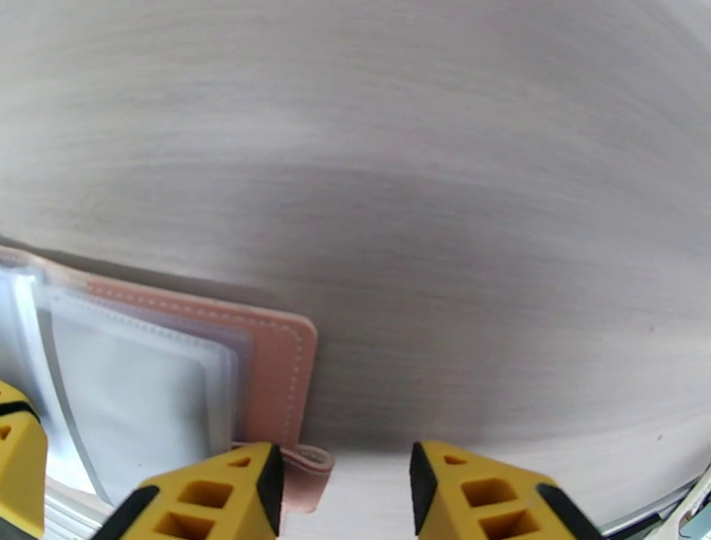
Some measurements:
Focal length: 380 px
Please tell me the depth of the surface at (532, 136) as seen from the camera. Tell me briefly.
Its depth is about 6.8 cm.

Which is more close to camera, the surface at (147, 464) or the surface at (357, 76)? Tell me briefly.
The surface at (357, 76) is nearer.

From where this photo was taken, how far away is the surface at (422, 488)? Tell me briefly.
Roughly 7.9 cm from the viewpoint.

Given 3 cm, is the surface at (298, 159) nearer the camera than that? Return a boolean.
false

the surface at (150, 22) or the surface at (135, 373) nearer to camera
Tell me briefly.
the surface at (150, 22)

